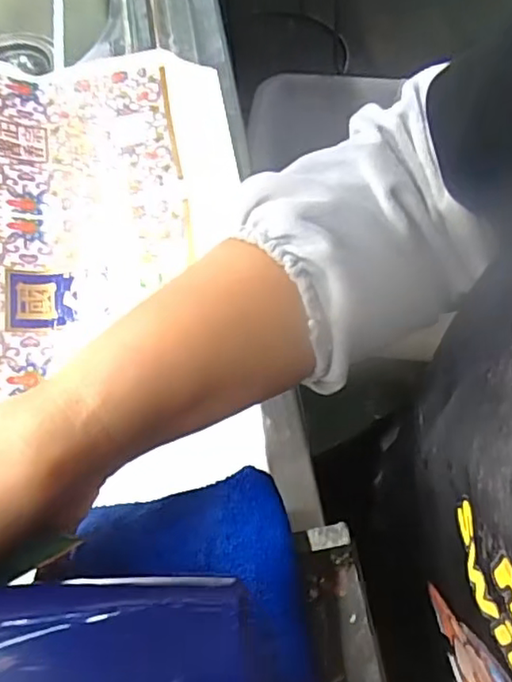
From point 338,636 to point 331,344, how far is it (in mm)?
133

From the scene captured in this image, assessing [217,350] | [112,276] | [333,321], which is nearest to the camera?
[217,350]

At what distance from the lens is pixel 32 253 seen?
0.413 meters

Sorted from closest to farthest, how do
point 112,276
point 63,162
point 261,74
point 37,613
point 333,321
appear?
point 37,613
point 333,321
point 112,276
point 63,162
point 261,74

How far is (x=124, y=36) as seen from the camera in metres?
0.529

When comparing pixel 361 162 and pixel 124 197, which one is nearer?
pixel 361 162

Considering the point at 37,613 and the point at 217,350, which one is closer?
the point at 37,613

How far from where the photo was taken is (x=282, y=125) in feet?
3.814

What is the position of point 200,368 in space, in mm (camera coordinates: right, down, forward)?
(-21, 11, 243)

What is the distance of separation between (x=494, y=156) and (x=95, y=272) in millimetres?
252

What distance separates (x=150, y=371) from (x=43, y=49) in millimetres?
620

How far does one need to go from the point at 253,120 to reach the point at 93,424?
1.023m

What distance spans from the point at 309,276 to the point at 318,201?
3.2 cm

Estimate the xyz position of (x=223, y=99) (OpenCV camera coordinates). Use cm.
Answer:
(-2.3, -17.8, 48.2)

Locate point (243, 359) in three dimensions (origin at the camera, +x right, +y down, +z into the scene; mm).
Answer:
(-5, 8, 255)

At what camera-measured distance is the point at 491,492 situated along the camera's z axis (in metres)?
0.187

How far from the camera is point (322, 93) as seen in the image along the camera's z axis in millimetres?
1121

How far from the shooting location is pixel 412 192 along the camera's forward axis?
0.910ft

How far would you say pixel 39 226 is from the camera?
0.425 metres

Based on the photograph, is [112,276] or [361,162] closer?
[361,162]

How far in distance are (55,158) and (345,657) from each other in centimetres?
38.0

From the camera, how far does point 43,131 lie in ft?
1.553

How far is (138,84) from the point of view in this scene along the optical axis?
488 millimetres
